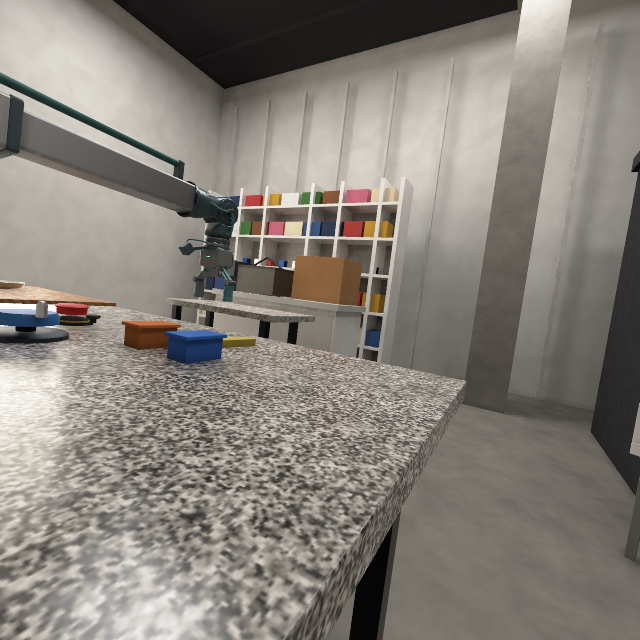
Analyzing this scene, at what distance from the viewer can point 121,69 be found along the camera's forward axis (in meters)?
5.07

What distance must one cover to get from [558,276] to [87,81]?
6722mm

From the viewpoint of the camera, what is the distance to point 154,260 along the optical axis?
595.2 cm

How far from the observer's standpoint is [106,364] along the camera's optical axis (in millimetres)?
623

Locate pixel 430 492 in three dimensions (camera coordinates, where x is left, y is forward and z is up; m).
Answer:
(-0.577, 1.757, -0.901)

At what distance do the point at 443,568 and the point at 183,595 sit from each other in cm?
142.0

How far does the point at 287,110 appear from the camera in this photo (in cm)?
597.4

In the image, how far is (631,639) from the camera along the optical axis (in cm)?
105.4

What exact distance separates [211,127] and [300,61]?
82.94 inches

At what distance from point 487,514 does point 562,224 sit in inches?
149.61

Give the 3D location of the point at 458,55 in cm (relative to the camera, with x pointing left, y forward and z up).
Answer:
(-188.4, 457.8, 359.9)

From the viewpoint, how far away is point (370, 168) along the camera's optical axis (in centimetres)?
521.3

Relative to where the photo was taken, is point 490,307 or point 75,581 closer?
point 75,581

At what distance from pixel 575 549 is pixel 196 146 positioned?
736.0 centimetres

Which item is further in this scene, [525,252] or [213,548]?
[525,252]

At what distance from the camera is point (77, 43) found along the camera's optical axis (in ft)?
14.95

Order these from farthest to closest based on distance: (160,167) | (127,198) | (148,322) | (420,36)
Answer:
1. (160,167)
2. (127,198)
3. (420,36)
4. (148,322)

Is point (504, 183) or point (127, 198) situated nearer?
point (504, 183)

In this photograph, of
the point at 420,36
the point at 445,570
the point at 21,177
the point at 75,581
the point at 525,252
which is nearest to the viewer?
the point at 75,581

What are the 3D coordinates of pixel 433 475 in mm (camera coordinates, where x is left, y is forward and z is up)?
(-654, 1939, -896)

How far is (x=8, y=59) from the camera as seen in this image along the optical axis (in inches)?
157.49

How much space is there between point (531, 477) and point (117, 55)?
7.14 metres

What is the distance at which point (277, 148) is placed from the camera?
6.09 meters
